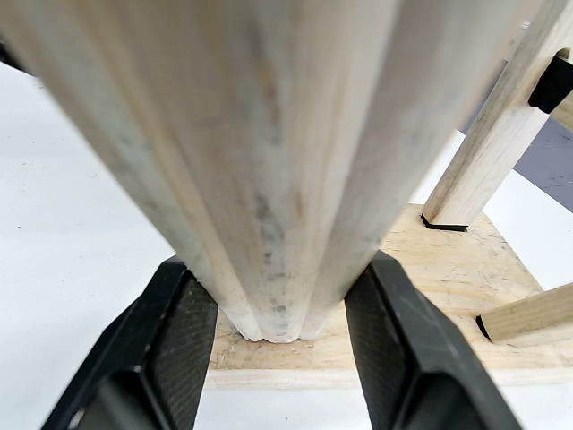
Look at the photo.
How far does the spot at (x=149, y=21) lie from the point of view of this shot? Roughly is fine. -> 3cm.
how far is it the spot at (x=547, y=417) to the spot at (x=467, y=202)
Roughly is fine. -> 14cm.
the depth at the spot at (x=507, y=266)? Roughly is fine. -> 20cm.
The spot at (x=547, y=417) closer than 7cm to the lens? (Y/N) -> N.
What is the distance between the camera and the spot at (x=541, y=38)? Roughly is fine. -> 14cm.
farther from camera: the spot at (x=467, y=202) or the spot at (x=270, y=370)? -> The spot at (x=467, y=202).
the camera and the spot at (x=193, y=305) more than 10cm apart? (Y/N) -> N.
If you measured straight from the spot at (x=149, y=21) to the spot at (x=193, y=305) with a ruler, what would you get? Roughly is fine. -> 6cm.
